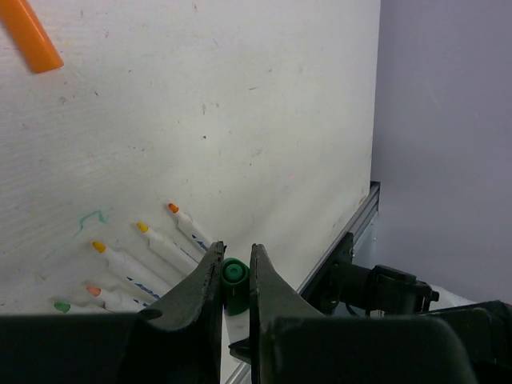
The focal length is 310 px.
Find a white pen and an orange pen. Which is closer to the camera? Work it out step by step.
White pen: pixel (162, 244), depth ≈ 21.2 cm
Orange pen: pixel (22, 23), depth ≈ 12.6 cm
Depths: 12.6 < 21.2
Answer: orange pen
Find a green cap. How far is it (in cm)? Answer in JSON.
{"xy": [235, 271], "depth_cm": 12.8}
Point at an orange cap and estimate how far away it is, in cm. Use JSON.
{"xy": [94, 291], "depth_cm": 17.6}
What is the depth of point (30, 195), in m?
0.143
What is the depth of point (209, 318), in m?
0.081
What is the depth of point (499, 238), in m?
0.619
